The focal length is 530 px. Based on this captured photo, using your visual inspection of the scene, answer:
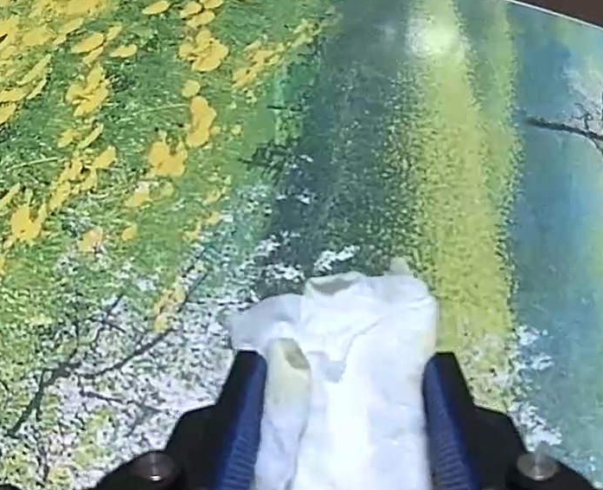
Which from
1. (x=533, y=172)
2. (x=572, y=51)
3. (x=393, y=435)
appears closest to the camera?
(x=393, y=435)

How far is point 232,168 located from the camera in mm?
180

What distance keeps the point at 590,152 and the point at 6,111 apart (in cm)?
25.0

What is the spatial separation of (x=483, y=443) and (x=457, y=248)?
89 millimetres

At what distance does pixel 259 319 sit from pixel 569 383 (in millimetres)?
90

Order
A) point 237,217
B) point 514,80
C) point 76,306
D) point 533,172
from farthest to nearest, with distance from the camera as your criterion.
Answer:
1. point 514,80
2. point 533,172
3. point 237,217
4. point 76,306

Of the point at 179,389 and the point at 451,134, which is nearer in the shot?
the point at 179,389

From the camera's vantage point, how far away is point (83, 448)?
11.8cm

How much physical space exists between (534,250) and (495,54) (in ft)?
0.418

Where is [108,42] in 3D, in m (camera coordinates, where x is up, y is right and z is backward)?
(0.093, -0.092, -0.226)

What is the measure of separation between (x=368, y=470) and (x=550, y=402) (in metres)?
0.061

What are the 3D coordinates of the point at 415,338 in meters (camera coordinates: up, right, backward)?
(-0.023, 0.028, -0.127)

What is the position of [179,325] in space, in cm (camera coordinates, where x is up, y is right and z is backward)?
(-2.2, -3.3, -14.2)

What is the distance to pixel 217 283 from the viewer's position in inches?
5.96

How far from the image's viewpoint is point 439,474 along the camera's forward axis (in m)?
0.099

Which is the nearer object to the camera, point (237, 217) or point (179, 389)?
point (179, 389)

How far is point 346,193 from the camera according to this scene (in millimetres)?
176

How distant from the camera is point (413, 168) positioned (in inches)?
7.36

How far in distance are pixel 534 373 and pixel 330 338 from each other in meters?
0.062

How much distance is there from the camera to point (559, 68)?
24.5 cm

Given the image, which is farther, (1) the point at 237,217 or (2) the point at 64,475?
(1) the point at 237,217

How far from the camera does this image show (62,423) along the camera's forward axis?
121 mm

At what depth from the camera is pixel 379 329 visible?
0.128 m
